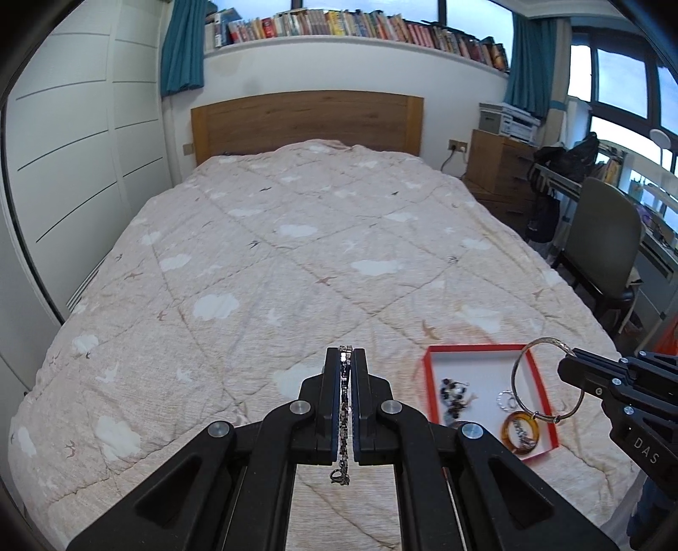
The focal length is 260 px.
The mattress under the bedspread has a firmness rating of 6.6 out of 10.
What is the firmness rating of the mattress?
6.6 out of 10

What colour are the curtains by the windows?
Teal blue

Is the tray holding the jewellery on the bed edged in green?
No, the tray's edge is red.

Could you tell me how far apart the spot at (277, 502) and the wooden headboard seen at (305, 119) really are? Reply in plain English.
roughly 1.787 m

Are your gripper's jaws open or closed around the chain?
Closed

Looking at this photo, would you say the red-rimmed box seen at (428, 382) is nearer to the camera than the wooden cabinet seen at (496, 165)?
Yep

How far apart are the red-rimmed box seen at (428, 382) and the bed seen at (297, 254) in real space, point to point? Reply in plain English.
I get 0.434 m.

